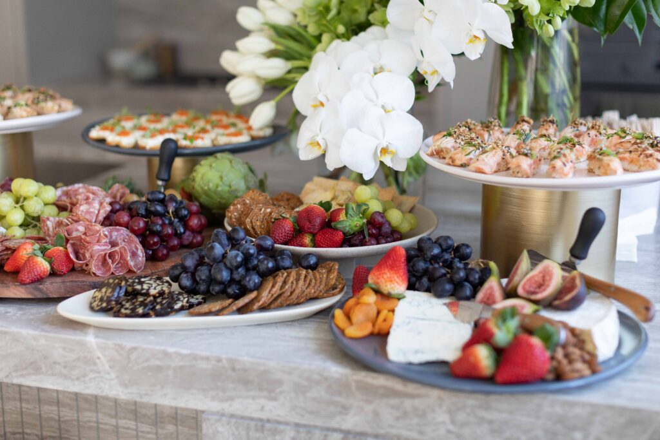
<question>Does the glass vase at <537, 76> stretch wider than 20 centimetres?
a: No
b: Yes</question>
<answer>a</answer>
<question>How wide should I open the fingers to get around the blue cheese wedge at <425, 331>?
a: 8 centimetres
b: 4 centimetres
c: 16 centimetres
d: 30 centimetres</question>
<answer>a</answer>
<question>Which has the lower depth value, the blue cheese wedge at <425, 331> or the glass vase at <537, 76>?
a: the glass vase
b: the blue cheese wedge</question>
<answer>b</answer>
